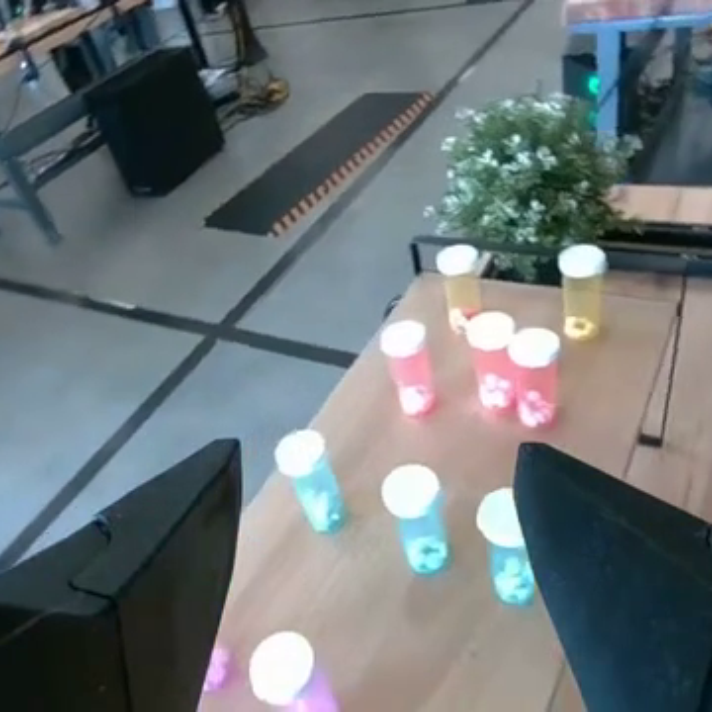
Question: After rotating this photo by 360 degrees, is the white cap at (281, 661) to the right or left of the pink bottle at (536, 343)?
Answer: left

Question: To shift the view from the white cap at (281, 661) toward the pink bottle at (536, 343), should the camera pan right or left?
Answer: right

